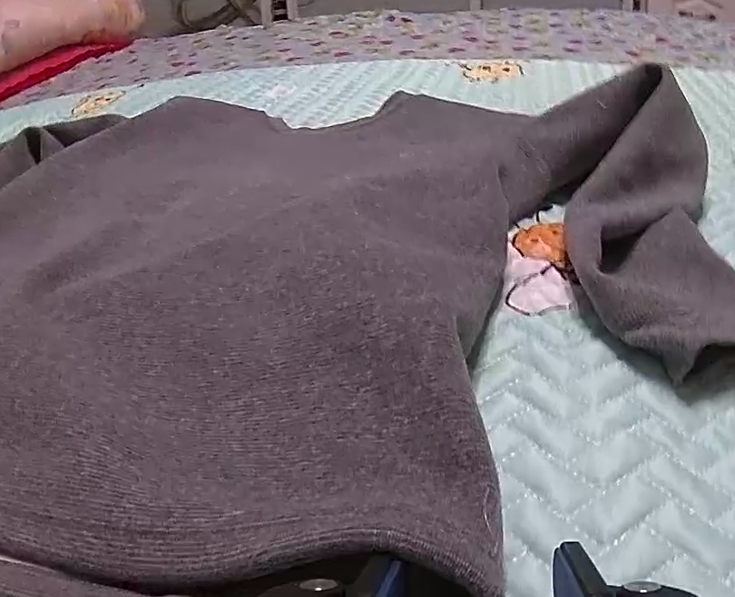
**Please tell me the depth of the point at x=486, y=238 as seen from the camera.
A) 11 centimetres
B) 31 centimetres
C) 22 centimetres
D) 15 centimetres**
B)

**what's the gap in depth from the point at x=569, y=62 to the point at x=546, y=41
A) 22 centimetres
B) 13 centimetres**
A)

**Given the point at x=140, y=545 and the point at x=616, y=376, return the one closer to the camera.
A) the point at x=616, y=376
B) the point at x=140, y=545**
B)

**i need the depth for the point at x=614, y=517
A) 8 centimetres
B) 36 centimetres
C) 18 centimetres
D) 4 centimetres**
C)

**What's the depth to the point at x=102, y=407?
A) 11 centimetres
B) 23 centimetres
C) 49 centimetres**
B)

